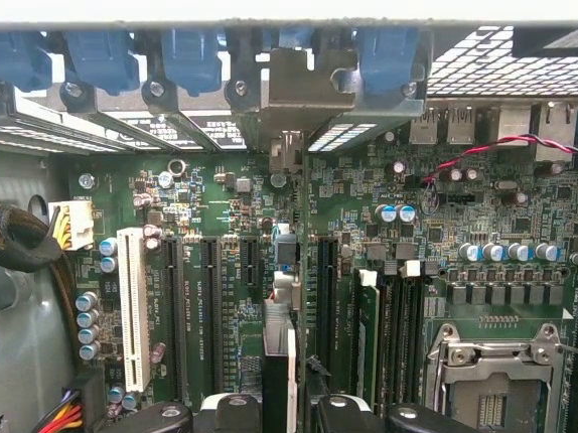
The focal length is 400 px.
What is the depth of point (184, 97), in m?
0.10
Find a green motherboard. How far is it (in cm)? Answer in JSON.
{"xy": [244, 262], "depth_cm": 21.0}
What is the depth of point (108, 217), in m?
0.21
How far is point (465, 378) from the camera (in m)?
0.21
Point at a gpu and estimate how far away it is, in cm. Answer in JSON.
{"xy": [282, 404], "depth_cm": 13.1}
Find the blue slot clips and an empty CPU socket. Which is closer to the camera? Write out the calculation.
Blue slot clips: at (187, 55), depth ≈ 8.3 cm
Empty CPU socket: at (489, 387), depth ≈ 21.9 cm
Compare the depths: 8.3 < 21.9
Answer: blue slot clips
